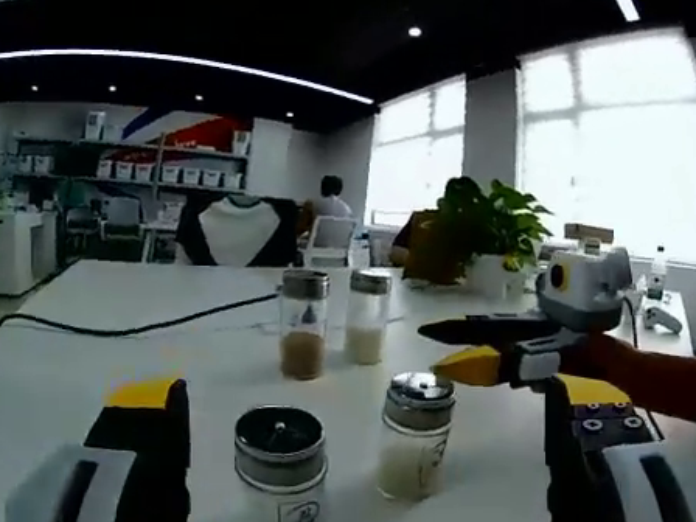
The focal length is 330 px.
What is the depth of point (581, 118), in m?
2.101
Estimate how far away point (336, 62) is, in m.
3.672
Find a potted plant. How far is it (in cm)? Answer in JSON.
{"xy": [491, 232], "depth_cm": 96.1}
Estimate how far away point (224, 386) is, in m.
0.298
